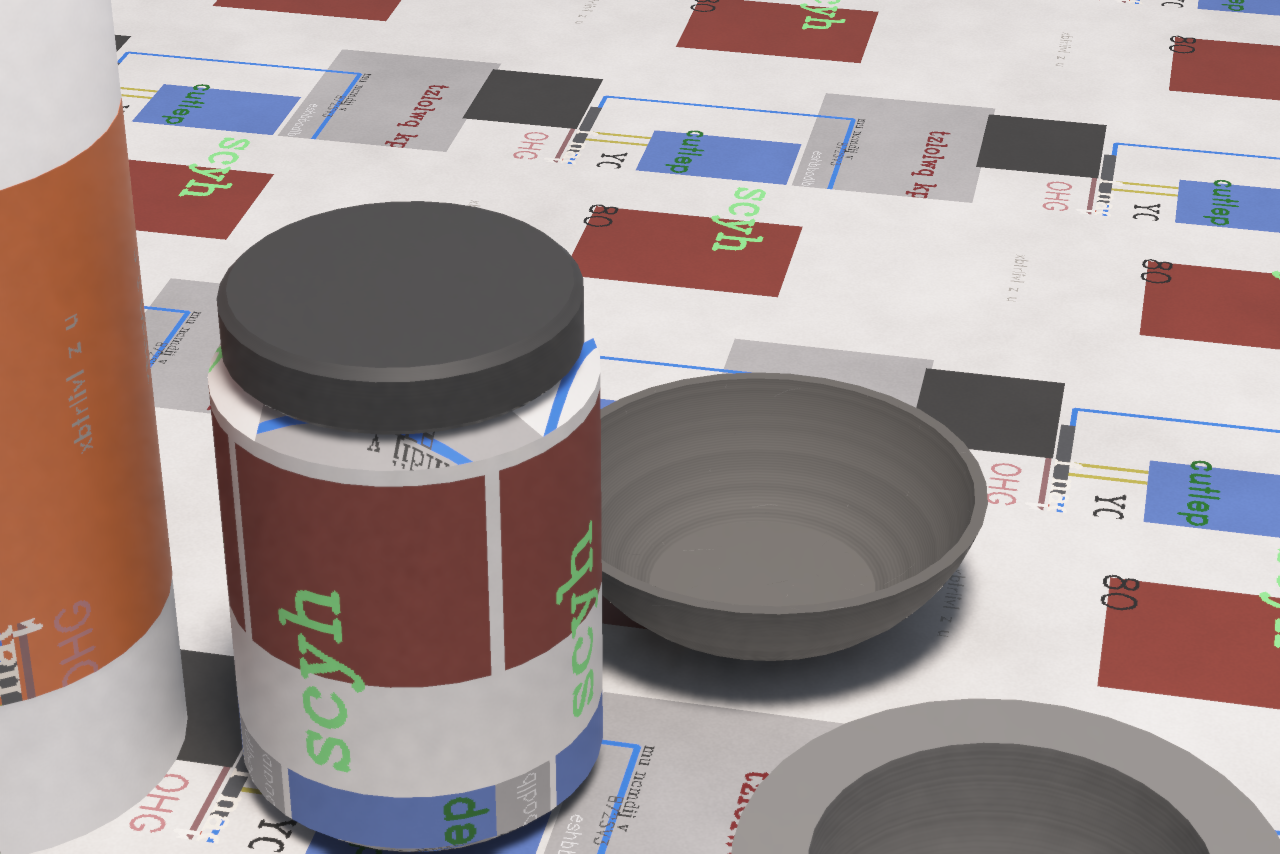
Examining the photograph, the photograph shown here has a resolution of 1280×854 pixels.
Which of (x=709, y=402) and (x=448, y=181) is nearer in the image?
(x=709, y=402)

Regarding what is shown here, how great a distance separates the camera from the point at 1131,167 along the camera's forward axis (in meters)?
0.870

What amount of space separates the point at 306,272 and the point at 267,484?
45 mm

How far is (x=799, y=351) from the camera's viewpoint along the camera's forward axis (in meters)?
0.771

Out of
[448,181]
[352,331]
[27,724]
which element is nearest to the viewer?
[352,331]

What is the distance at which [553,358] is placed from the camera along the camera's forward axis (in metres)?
0.542

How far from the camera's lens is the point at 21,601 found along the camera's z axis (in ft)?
1.827

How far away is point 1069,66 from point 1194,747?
37.1 centimetres

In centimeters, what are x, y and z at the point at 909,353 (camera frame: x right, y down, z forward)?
(7.5, -2.1, 77.0)

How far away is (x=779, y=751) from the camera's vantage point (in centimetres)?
61.9

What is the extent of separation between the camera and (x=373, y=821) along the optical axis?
578 mm

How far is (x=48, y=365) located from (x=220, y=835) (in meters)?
0.118

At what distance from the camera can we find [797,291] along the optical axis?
80.1 cm

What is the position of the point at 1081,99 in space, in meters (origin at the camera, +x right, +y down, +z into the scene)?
(0.146, -0.109, 0.913)

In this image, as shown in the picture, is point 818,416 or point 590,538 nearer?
point 590,538

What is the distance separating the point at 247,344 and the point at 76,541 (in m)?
0.059

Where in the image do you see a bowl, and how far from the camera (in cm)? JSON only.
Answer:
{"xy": [779, 512], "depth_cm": 69.1}

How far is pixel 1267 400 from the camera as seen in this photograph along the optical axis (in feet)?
2.457
